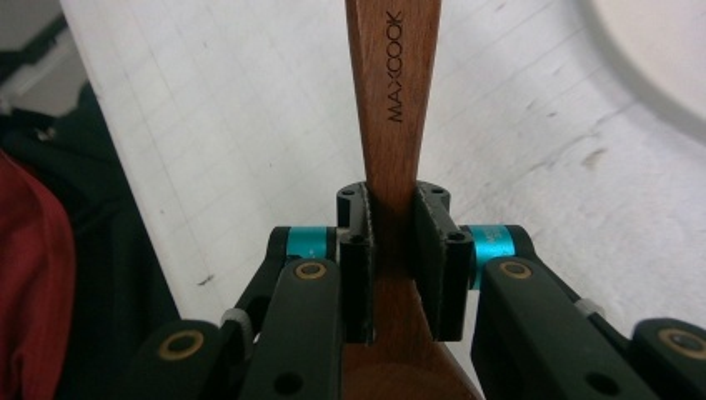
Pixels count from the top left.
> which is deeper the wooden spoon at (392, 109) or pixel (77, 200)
pixel (77, 200)
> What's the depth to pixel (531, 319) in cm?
5.6
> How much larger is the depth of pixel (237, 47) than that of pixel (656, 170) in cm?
7.4
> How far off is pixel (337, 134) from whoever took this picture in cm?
18.5
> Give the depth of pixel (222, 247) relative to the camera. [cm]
19.3
